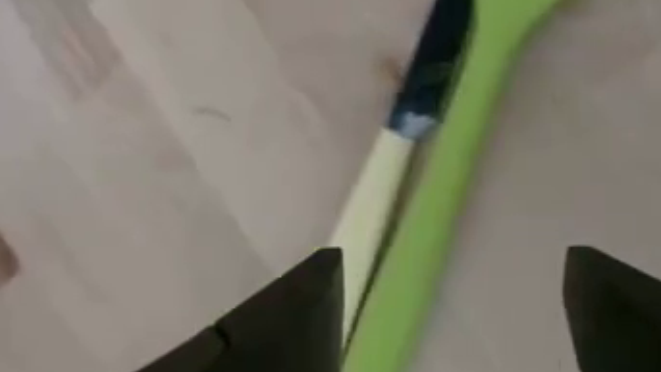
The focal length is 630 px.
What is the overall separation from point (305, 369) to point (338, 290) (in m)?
0.019

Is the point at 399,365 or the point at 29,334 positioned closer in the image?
the point at 399,365

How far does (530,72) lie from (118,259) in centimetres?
16.1

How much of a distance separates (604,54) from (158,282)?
168 mm

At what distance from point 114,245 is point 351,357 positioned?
0.321 ft

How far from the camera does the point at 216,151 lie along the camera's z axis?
0.206 m

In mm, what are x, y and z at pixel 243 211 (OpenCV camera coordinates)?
(-28, 8, 209)

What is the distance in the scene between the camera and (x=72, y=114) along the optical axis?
0.226 metres

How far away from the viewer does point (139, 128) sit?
21.6 centimetres

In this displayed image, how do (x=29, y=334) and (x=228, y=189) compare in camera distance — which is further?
(x=29, y=334)

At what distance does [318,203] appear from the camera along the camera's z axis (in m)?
0.197

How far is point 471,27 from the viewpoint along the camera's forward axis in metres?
0.157

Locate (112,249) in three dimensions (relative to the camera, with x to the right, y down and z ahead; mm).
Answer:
(-79, 23, 236)

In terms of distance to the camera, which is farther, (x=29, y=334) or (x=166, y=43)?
(x=29, y=334)

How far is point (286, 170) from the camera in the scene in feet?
0.652

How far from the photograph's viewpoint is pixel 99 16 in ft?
0.688

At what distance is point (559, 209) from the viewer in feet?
0.553
